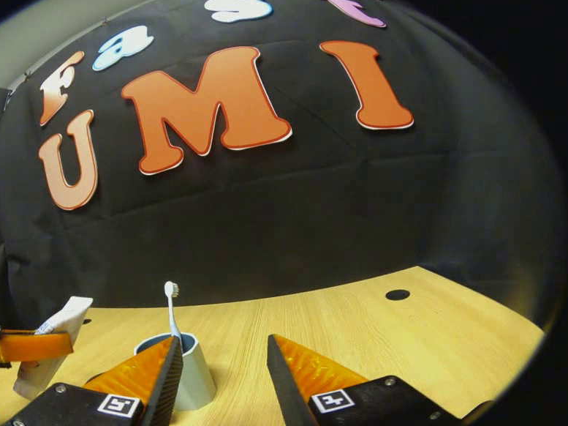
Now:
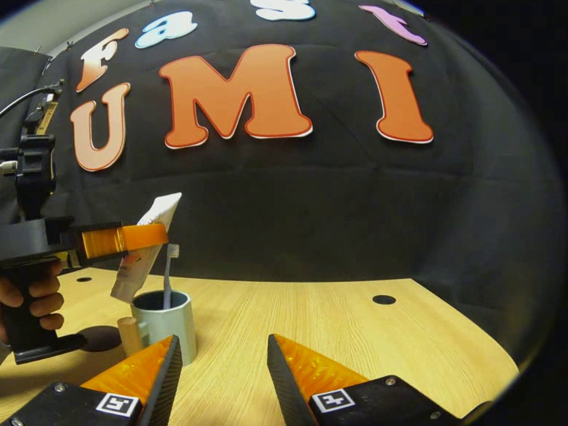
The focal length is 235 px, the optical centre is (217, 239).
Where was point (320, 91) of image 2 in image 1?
[292, 90]
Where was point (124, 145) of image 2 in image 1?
[98, 177]
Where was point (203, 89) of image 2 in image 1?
[170, 106]
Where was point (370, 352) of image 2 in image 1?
[397, 354]
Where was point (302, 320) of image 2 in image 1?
[319, 333]
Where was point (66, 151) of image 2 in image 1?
[40, 192]
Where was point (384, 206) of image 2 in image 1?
[378, 199]
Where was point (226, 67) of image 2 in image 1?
[191, 78]
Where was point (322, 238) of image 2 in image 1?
[321, 244]
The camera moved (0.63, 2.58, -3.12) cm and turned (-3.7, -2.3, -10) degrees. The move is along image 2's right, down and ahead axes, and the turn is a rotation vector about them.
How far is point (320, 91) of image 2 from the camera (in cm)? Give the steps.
Same point in image 1: (292, 90)
Lens distortion: too large to triangulate
Depth ~ 39.8 cm
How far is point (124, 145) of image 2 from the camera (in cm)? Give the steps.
Same point in image 1: (98, 177)
Lens distortion: too large to triangulate
Depth ~ 62.9 cm
